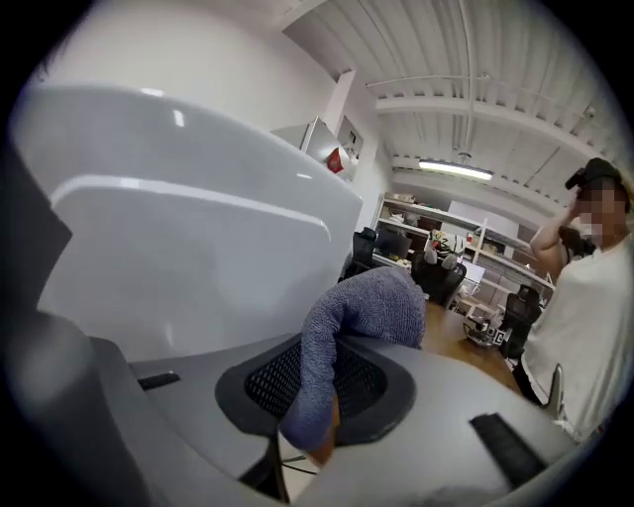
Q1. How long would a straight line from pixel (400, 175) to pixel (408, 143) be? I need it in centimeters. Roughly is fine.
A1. 96

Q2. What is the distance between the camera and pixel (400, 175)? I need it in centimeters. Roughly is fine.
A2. 311

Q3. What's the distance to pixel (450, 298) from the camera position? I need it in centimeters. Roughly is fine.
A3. 110

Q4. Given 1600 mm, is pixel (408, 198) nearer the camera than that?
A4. nope

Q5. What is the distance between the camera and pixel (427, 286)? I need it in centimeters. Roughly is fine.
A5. 123

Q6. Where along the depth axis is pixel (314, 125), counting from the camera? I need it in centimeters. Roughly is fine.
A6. 62

